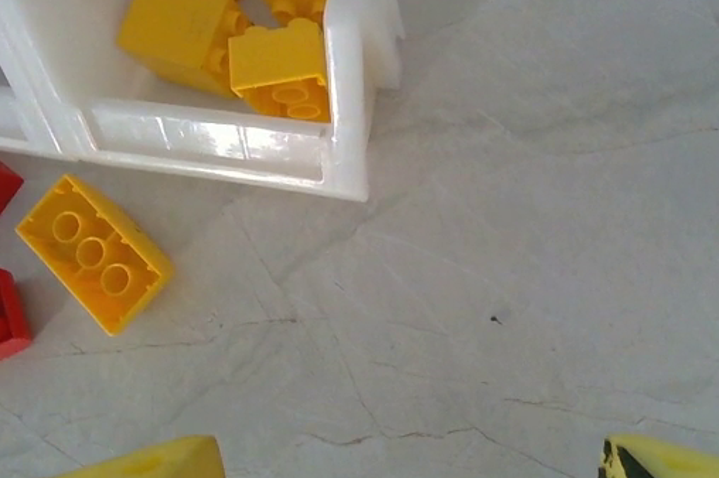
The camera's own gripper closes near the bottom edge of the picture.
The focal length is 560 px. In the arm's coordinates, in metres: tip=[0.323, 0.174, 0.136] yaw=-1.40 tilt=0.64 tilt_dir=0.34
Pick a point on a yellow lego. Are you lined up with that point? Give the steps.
Yellow lego: at (92, 253)
Spot straight below the gripper: (449, 401)
Gap right in the picture ~ -0.140 m
Gap up in the picture ~ 0.059 m
Picture right, in the arm's axes = (cos(yaw), sin(yaw)) = (cos(-1.40), sin(-1.40)) = (0.170, -0.985)
Picture up, in the arm's axes = (-sin(yaw), cos(yaw)) = (0.985, 0.170)
Move = gap right * picture right + gap up * picture up = -0.140 * (0.170, -0.985) + 0.059 * (0.985, 0.170) = (0.034, 0.148) m
Goal = tip + move = (0.323, 0.174) + (0.034, 0.148) = (0.357, 0.322) m
Length of the move = sqrt(0.034**2 + 0.148**2) = 0.152 m
Lined up (within 0.02 m)? 0.152 >= 0.02, so no
